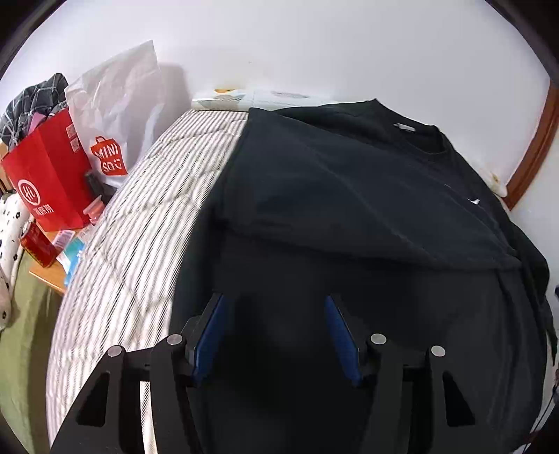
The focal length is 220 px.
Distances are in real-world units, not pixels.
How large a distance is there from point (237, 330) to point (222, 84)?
0.426 metres

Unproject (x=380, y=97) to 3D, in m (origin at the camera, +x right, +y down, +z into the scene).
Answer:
(0.210, -0.290, 0.325)

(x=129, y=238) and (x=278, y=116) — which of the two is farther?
(x=278, y=116)

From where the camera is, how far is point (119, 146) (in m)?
0.298

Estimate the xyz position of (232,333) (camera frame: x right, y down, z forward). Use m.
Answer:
(-0.028, 0.059, 0.128)

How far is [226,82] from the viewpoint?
329mm

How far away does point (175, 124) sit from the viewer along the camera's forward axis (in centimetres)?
30.2

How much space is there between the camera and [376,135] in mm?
305

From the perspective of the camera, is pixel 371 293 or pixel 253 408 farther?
pixel 371 293

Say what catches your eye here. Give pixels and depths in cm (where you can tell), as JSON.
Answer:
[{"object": "black sweatshirt", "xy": [349, 195], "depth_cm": 18.4}, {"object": "red paper bag", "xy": [48, 182]}, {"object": "white Miniso bag", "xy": [115, 115], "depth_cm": 25.0}, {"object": "striped mattress", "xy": [139, 223], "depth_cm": 17.8}]

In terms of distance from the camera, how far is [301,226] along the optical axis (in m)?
0.168

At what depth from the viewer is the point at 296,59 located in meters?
0.288

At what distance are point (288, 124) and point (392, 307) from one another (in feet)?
0.832

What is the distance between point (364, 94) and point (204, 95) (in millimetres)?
308

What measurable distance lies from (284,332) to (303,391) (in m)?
0.042

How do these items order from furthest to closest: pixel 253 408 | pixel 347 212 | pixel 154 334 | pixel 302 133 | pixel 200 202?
pixel 302 133 > pixel 200 202 > pixel 347 212 > pixel 154 334 > pixel 253 408

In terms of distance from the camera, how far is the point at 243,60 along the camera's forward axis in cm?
29.3

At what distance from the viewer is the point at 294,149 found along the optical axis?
0.213 meters
